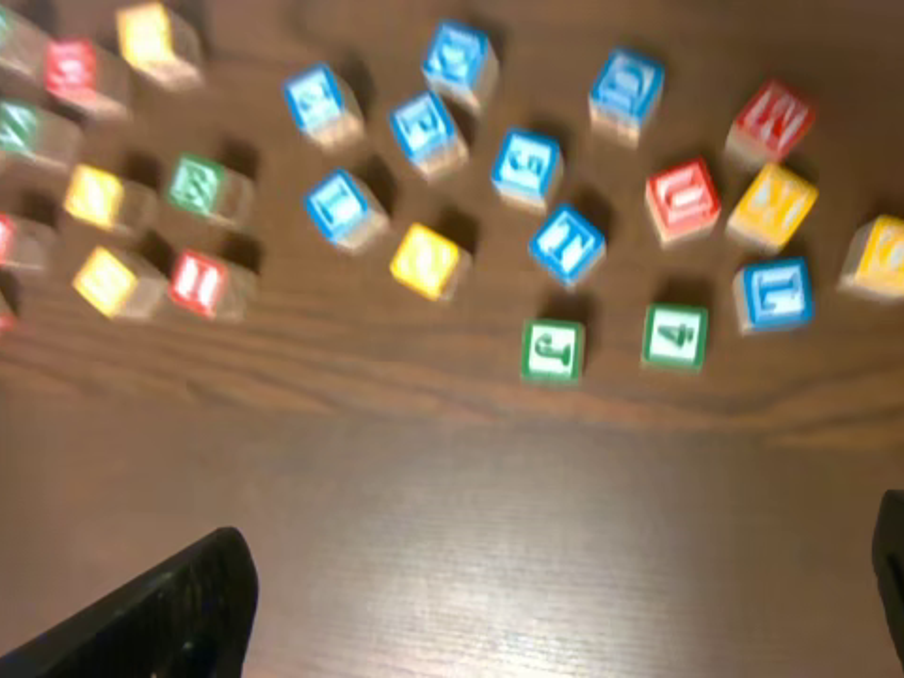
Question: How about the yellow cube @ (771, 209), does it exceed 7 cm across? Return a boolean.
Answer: False

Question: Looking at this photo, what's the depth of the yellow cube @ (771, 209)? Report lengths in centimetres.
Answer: 31 cm

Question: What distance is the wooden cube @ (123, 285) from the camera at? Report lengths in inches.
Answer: 14 in

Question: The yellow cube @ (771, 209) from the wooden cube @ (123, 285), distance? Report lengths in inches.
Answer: 14 in

